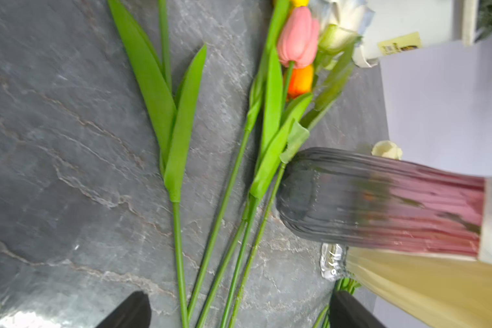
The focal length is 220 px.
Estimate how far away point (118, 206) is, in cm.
13.8
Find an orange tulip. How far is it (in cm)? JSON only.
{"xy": [301, 80], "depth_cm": 21.6}
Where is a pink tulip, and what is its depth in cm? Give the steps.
Location: (297, 47)
Opposite edges: (281, 31), (317, 42)
Size in pixels = √((317 − 281)² + (42 − 31)²) = 38 px
Actual size ≈ 3.4 cm
Distance = focal length × actual size ÷ size in pixels = 220 × 3.4 ÷ 38 = 19.7 cm
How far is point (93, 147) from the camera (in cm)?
12.6
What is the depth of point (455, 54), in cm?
44.4
